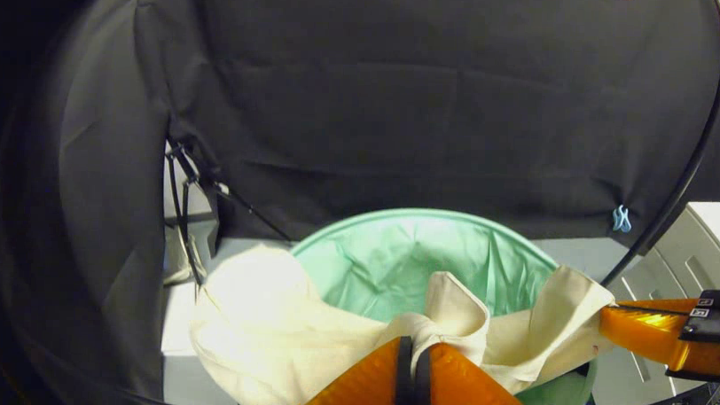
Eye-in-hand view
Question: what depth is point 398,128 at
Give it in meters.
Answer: 0.698 metres

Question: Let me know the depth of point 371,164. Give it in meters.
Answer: 0.789 metres

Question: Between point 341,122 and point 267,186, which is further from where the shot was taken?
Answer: point 267,186

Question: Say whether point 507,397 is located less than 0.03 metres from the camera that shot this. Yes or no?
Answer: no

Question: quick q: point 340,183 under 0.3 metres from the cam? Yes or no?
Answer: no

